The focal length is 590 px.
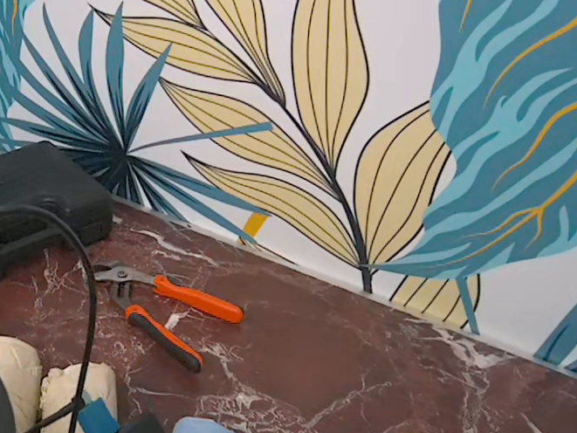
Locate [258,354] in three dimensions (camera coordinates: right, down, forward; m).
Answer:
(-0.031, 0.135, 0.643)

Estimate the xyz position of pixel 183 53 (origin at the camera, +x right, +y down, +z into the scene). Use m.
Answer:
(-0.129, -0.186, 0.751)

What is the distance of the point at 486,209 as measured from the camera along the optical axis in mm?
701

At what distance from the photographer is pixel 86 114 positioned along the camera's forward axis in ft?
2.753

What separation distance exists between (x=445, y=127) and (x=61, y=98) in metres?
0.500

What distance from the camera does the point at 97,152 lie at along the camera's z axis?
33.87 inches

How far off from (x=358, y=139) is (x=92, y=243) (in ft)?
1.068

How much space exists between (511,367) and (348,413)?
7.11 inches

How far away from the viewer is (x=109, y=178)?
2.860 ft

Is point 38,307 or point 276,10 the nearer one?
point 38,307

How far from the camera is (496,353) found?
709mm

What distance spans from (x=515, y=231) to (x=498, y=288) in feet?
0.204

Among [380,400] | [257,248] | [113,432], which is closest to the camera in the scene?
[113,432]

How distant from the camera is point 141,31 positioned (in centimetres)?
75.7

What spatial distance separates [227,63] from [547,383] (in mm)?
445

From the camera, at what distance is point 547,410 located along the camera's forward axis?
65.6 centimetres

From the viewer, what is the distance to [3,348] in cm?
51.1

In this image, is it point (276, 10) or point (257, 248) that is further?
point (257, 248)

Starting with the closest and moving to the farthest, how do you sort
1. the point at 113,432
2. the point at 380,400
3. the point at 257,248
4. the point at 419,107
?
1. the point at 113,432
2. the point at 380,400
3. the point at 419,107
4. the point at 257,248

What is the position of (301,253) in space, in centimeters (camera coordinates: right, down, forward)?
(1.0, 4.4, 80.1)

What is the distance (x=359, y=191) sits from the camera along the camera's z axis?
74.3 cm

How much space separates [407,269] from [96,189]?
1.214ft

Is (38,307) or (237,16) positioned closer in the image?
(38,307)
